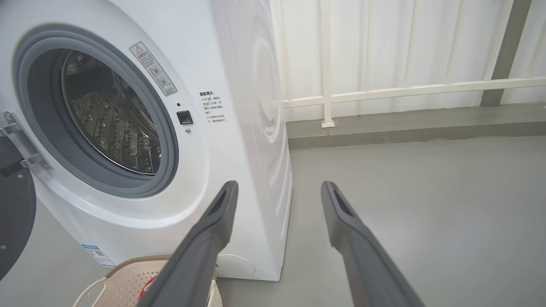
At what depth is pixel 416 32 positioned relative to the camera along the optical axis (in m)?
0.97

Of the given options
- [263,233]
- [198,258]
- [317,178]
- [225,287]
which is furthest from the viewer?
[317,178]

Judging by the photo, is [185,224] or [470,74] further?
[470,74]

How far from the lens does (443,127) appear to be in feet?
3.31

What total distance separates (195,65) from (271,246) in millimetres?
378

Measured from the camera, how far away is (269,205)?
467 mm

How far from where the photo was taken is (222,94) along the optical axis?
0.972ft

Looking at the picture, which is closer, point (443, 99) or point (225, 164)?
point (225, 164)

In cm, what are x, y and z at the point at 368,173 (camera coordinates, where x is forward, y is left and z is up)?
(90.7, -41.7, -1.7)

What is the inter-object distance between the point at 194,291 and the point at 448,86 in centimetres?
143.0

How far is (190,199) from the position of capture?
0.44 metres

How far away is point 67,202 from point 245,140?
0.50 m

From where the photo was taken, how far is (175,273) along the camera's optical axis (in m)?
0.06

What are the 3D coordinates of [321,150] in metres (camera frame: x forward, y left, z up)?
(1.141, -0.269, 0.106)

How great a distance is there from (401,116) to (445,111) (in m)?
0.23

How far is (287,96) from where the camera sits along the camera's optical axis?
3.917ft

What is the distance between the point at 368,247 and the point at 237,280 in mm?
591

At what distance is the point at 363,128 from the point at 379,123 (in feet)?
0.33

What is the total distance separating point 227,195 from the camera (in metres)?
0.10

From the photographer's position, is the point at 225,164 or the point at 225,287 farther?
the point at 225,287

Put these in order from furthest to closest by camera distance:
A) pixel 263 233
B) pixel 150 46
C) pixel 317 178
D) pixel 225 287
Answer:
pixel 317 178
pixel 225 287
pixel 263 233
pixel 150 46

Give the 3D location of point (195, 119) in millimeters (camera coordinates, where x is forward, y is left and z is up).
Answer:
(343, 126, 82)

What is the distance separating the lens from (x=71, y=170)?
1.504 feet
